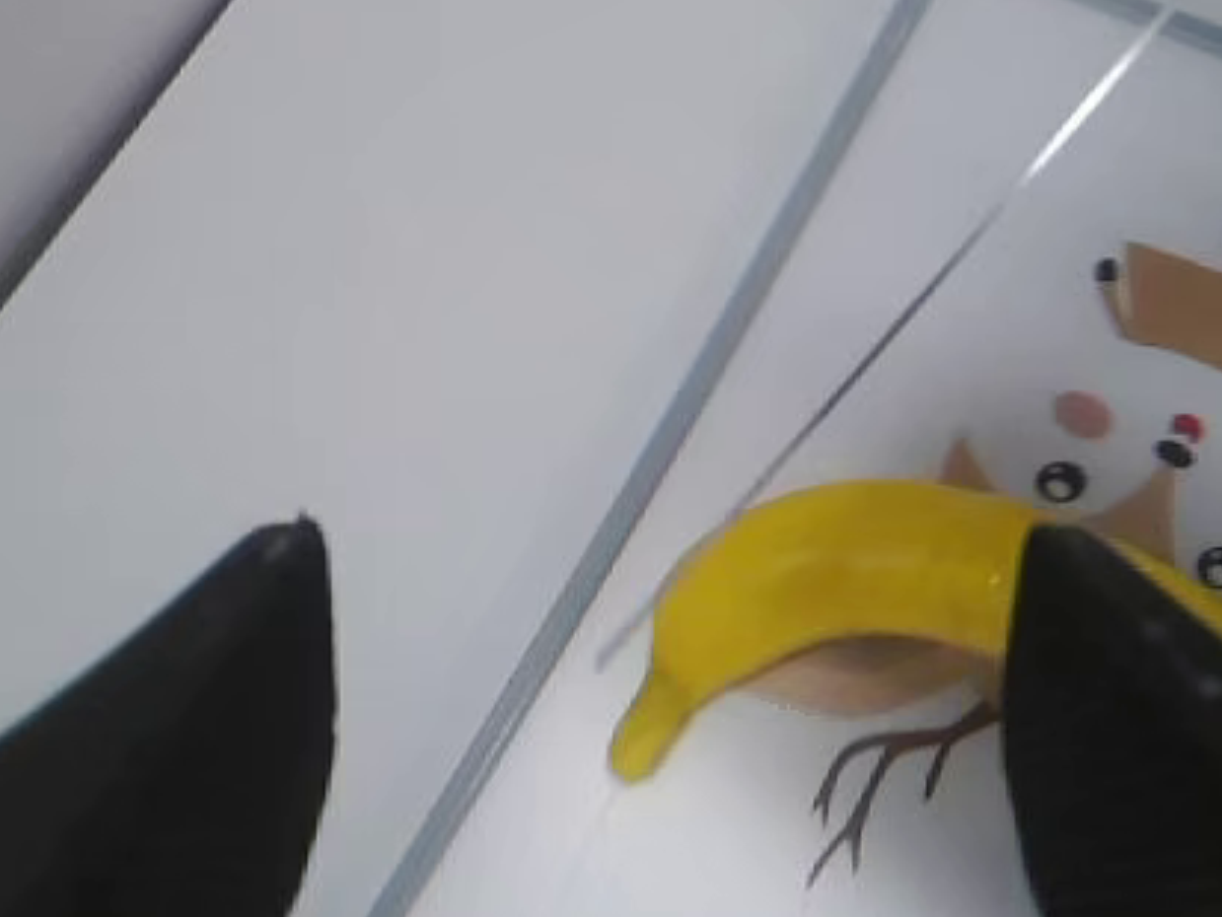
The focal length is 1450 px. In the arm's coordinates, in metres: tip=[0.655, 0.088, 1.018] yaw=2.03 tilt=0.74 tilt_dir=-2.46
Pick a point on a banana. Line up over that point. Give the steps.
Banana: pixel (838, 560)
Going straight down, the gripper lands at: (843, 745)
Error right in the picture ≈ 0.003 m
Error up in the picture ≈ 0.037 m
Picture right, in the arm's axes = (cos(yaw), sin(yaw)) = (cos(2.03), sin(2.03)) = (-0.443, 0.896)
Picture up, in the arm's axes = (-sin(yaw), cos(yaw)) = (-0.896, -0.443)
Move = error right × picture right + error up × picture up = 0.003 × (-0.443, 0.896) + 0.037 × (-0.896, -0.443) = (-0.034, -0.014) m
Goal = tip + move = (0.655, 0.088) + (-0.034, -0.014) = (0.621, 0.074) m
Length of the move = √((-0.034)² + (-0.014)²) = 0.037 m
Lined up before the move (within 0.02 m)? 0.037 ≥ 0.02, so no
